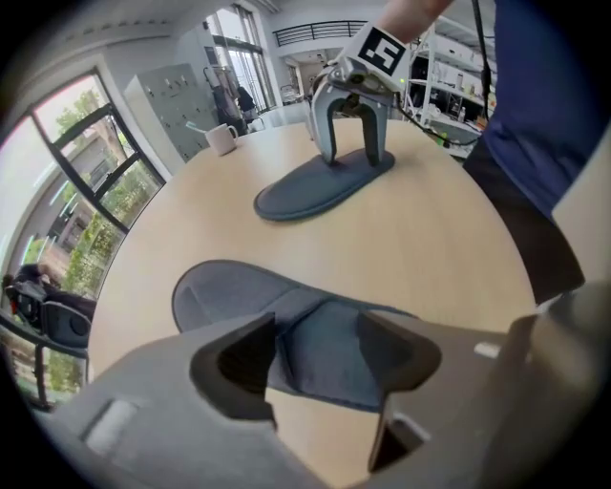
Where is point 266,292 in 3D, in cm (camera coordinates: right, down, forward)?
(-3.8, 4.5, 11.9)

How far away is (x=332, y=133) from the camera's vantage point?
0.158 m

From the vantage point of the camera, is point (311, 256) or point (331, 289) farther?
point (311, 256)

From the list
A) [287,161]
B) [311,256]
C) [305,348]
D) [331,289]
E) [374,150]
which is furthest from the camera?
[287,161]

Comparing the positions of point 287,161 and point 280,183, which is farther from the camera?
point 287,161

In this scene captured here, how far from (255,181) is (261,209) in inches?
4.56

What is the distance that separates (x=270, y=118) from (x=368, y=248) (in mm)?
5286

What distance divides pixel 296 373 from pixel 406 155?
0.400 meters

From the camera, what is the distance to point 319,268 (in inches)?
5.75

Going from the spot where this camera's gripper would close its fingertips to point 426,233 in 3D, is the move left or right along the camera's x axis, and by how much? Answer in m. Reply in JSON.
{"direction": "right", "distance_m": 0.135}

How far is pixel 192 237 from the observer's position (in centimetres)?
20.8

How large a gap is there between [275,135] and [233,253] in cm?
47.5

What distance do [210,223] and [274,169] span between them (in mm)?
168

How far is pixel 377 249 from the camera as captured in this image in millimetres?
148

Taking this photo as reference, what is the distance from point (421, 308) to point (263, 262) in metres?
0.171

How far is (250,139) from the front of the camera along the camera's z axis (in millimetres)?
463

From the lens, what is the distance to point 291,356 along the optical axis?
8.5 cm

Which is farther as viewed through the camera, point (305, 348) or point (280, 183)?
point (280, 183)

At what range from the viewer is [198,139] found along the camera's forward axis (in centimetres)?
135.5

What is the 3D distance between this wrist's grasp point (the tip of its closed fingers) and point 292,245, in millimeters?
80

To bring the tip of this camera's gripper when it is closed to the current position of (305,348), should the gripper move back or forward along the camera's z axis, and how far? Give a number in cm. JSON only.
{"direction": "back", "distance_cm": 2.3}

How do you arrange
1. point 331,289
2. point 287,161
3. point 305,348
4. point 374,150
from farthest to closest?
1. point 287,161
2. point 374,150
3. point 331,289
4. point 305,348

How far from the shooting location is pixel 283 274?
14.8 cm

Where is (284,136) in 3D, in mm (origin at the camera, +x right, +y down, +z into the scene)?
(-85, -352, 410)

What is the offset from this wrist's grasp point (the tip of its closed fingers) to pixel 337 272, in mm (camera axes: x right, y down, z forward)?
(20, -22, 31)

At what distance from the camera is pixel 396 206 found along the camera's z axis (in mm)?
177

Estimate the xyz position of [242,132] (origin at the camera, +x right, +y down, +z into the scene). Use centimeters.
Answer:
(-134.0, -217.7, 228.1)
